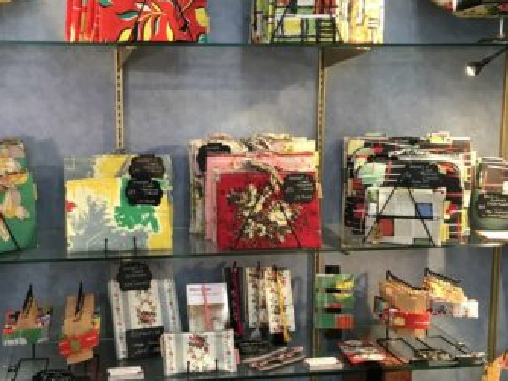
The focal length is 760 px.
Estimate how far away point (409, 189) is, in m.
1.934
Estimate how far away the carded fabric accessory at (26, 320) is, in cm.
206.6
